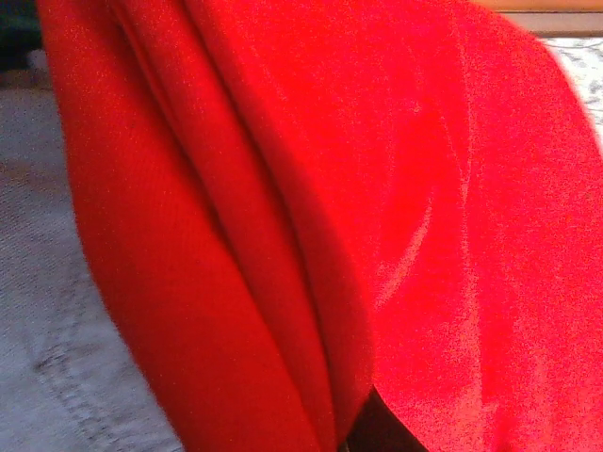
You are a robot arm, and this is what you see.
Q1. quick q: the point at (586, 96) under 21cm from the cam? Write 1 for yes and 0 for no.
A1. 0

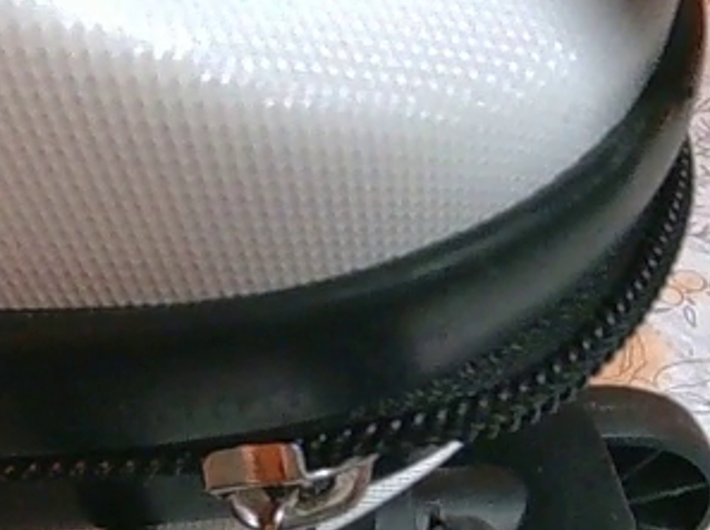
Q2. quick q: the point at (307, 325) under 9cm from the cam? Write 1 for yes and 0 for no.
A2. 1

